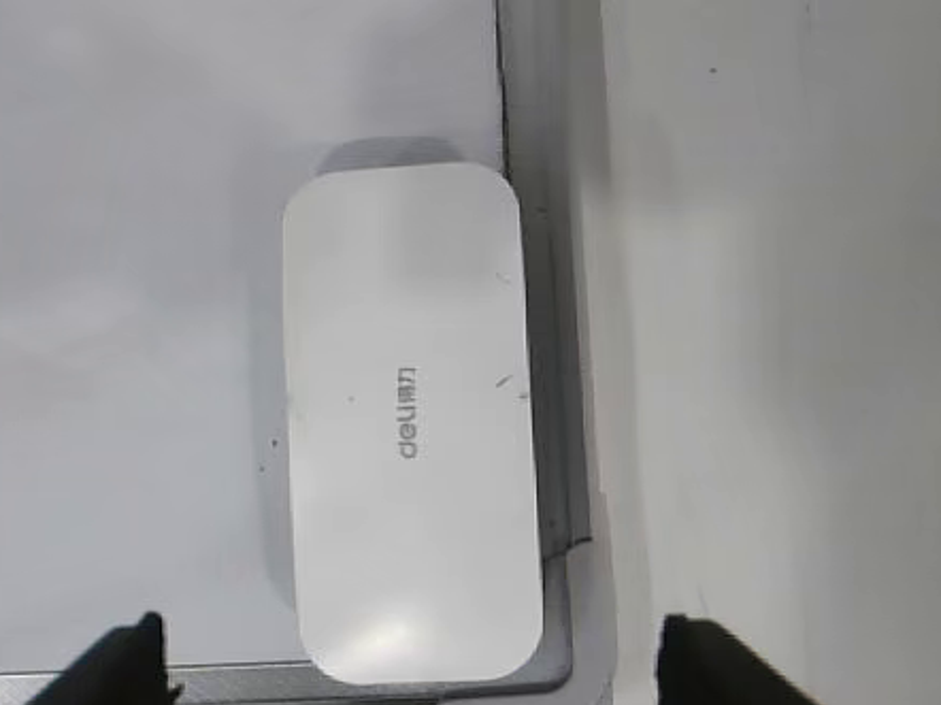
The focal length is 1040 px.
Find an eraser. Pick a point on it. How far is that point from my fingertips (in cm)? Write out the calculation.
Where the fingertips would meet: at (406, 691), depth: about 12.1 cm
Eraser: at (411, 490), depth: about 26.4 cm
Ahead = object depth - fingertip depth = 26.4 - 12.1 = 14.3 cm
Right of the fingertips: about 0.0 cm
Down from the fingertips: about -2.1 cm
Total distance = sqrt(ahead^2 + right^2 + down^2) = sqrt(14.3^2 + 0.0^2 + (-2.1)^2) = 14.5 cm
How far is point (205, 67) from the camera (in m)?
0.311
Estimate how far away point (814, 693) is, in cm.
29.2
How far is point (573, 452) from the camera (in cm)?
29.3
